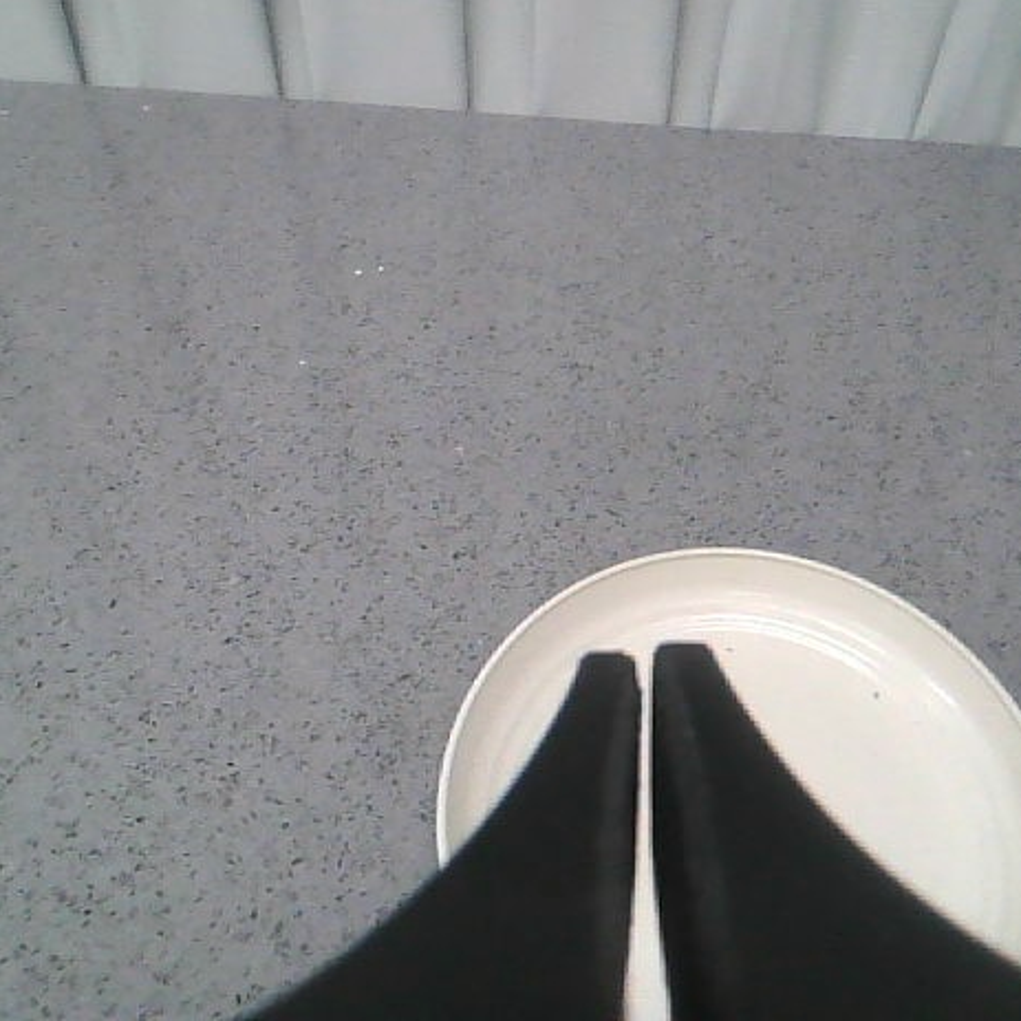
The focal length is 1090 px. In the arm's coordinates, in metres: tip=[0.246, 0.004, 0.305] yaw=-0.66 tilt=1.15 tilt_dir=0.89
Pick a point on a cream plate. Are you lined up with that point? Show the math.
Cream plate: pixel (883, 713)
Spot straight below the gripper: (618, 907)
Offset right in the image ≈ 0.101 m
Offset up in the image ≈ 0.135 m
Image right, in the arm's axes = (cos(yaw), sin(yaw)) = (cos(-0.66), sin(-0.66)) = (0.790, -0.613)
Image up, in the arm's axes = (-sin(yaw), cos(yaw)) = (0.613, 0.790)
Move = offset right · image right + offset up · image up = 0.101 · (0.790, -0.613) + 0.135 · (0.613, 0.790) = (0.163, 0.045) m
Target = tip + move = (0.246, 0.004) + (0.163, 0.045) = (0.409, 0.049) m
Distance to move = √(0.163² + 0.045²) = 0.169 m
Lined up (within 0.02 m)? 0.169 ≥ 0.02, so no
